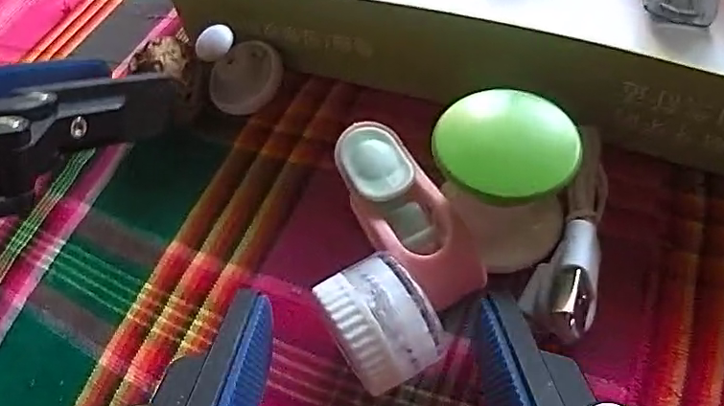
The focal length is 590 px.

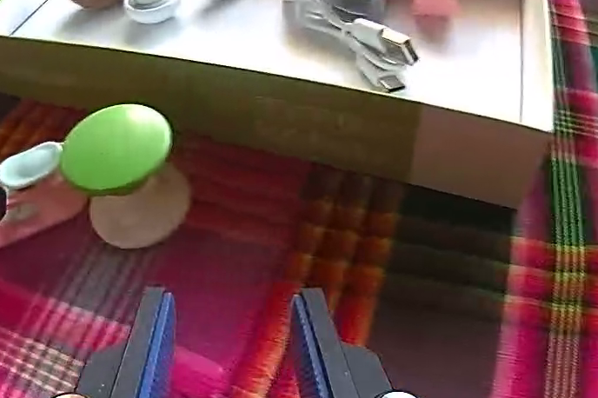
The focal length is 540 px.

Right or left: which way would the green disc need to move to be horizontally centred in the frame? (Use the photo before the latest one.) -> Left
